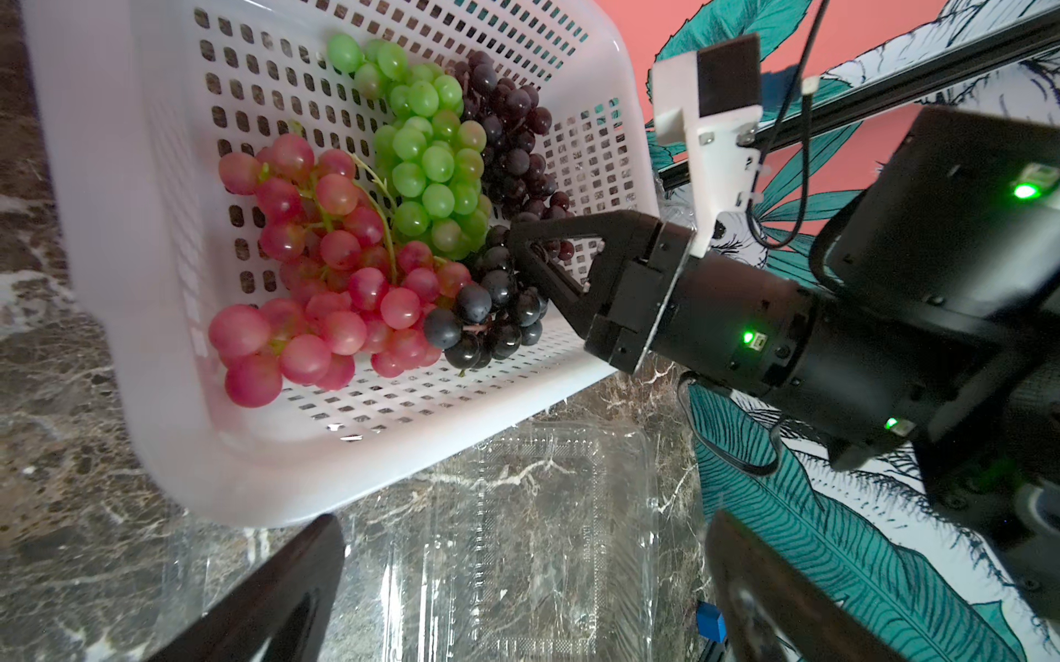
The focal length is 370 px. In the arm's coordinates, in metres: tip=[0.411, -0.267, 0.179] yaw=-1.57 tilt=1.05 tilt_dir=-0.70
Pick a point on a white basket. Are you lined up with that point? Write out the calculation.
White basket: at (134, 90)
Where the gripper would land, going straight down: (298, 477)
Offset right in the picture ≈ -0.086 m
Offset up in the picture ≈ 0.099 m
Picture right, in the arm's axes = (cos(yaw), sin(yaw)) = (cos(-1.57), sin(-1.57)) = (0.001, -1.000)
Picture up, in the arm's axes = (-sin(yaw), cos(yaw)) = (1.000, 0.001)
Move = offset right × picture right + offset up × picture up = -0.086 × (0.001, -1.000) + 0.099 × (1.000, 0.001) = (0.099, 0.086) m
Goal = tip + move = (0.411, -0.267) + (0.099, 0.086) = (0.510, -0.181) m
Length of the move = √(0.099² + 0.086²) = 0.131 m
Lined up (within 0.02 m)? 0.131 ≥ 0.02, so no
